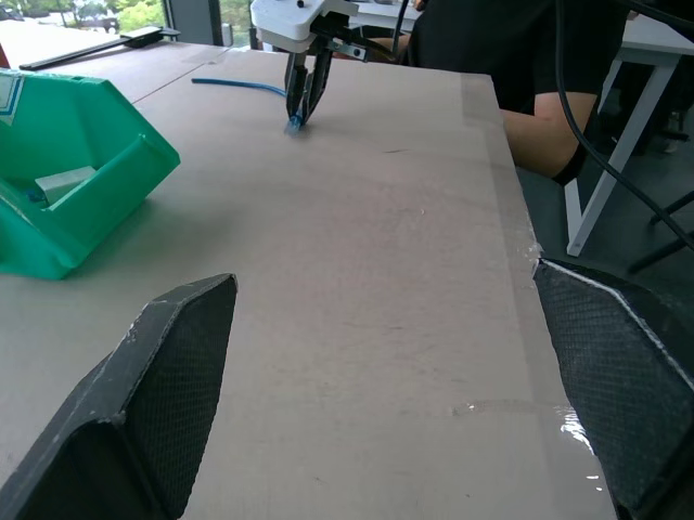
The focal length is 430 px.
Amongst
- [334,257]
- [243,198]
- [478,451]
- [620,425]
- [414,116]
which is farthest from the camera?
[414,116]

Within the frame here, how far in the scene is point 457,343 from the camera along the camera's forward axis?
209 mm

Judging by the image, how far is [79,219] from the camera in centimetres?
23.1

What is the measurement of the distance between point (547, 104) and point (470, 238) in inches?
16.79

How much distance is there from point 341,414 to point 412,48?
2.324 ft

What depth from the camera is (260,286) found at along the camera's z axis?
0.24 meters

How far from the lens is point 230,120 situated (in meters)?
0.43

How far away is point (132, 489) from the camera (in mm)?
61

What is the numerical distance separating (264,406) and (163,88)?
0.46 m

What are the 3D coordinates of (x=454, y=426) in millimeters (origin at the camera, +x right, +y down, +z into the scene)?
(44, 68, 174)

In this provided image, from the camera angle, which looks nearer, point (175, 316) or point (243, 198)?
point (175, 316)

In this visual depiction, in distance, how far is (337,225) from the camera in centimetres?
28.7

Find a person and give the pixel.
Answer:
(488, 66)

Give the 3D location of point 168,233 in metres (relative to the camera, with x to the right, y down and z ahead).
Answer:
(-0.114, -0.018, 0.272)

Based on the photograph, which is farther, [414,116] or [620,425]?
[414,116]

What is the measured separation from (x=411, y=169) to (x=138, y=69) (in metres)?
0.43

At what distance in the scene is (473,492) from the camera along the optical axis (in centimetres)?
15.3

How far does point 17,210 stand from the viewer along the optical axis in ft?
0.65
